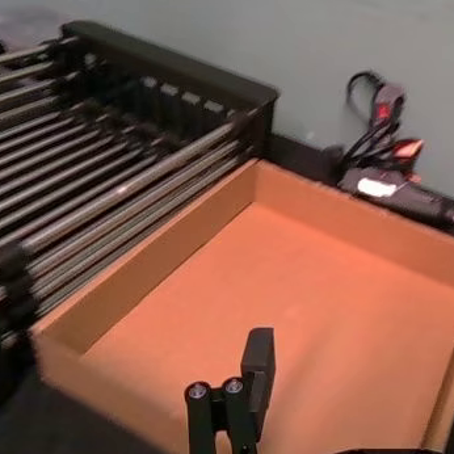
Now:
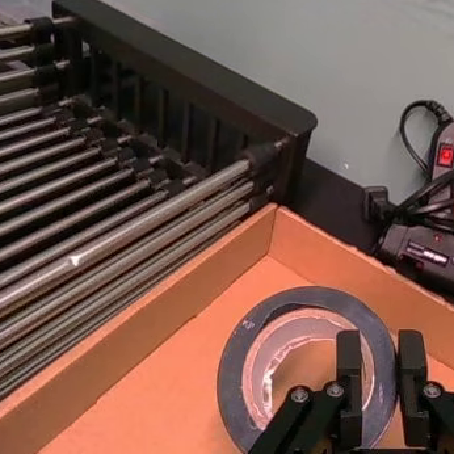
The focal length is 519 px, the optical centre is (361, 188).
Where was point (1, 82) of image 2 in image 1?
[23, 94]
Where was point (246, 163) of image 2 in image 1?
[228, 126]
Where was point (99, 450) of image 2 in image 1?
[150, 327]
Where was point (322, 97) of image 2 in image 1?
[284, 80]
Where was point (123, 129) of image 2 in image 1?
[128, 121]
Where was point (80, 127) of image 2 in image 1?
[93, 123]
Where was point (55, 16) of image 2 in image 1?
[64, 37]
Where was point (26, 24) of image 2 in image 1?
[41, 46]
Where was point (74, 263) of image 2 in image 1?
[120, 192]
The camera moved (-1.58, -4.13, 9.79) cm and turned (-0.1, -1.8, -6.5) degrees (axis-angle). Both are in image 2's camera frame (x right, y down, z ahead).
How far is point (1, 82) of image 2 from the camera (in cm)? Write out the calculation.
In image 1: (23, 94)
Lens distortion: too large to triangulate
Depth ≈ 34.0 cm
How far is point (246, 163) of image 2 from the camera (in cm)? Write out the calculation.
In image 1: (228, 126)
Lens distortion: small
Corrected for the turn = (228, 126) rotated by (0.1, 1.8, 6.5) degrees = (253, 112)
Disparity in y = 112 - 163 = -51 px
Pixels from centre = 112 - 188 = -76 px
Depth = (focal length · move down - pixels from centre · move ahead) / disparity = (519 · (-4.13) - (-76) · 9.79) / (-51) = (-2143.47 - (-744.04)) / (-51) = -1399.43 / (-51) = 27.4 cm
